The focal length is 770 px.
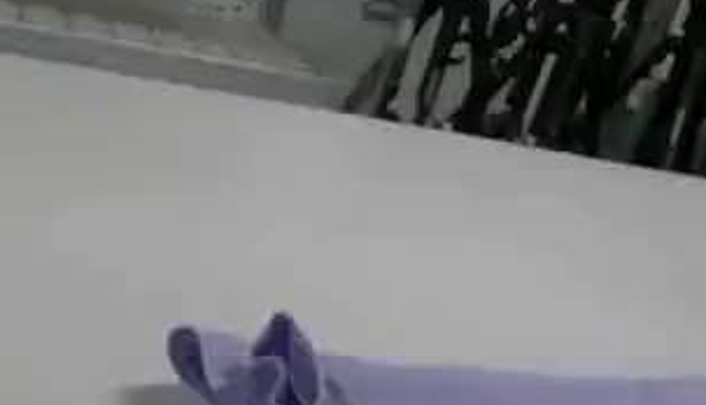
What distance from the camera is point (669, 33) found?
1.595 m

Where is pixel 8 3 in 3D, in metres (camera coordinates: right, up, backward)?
(-0.463, 0.268, -1.009)

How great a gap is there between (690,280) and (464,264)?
19.1cm

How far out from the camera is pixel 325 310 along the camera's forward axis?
34.8 centimetres

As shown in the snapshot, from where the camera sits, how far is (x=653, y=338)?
434 mm

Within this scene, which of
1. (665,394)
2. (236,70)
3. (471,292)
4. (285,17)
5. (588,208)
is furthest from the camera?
(285,17)

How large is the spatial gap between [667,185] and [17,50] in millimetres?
744

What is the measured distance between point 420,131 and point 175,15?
658 millimetres

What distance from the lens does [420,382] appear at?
29.4 centimetres

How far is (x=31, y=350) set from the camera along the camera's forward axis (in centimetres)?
25.5

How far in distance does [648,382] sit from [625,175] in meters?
0.484

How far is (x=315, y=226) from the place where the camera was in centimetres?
44.0

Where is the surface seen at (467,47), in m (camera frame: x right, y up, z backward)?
(0.179, 0.247, -1.304)

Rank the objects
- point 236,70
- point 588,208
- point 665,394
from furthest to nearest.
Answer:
point 236,70
point 588,208
point 665,394

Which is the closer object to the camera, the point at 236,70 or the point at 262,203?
the point at 262,203

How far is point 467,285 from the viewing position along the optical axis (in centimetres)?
42.6

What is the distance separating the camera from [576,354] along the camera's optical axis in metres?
0.386

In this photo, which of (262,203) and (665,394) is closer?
(665,394)

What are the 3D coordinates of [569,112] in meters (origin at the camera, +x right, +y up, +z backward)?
(0.419, 0.172, -1.597)

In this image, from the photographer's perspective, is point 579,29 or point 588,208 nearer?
point 588,208

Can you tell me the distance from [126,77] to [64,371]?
392mm

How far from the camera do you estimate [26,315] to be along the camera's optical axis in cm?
27.4

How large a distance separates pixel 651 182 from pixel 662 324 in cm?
37.3
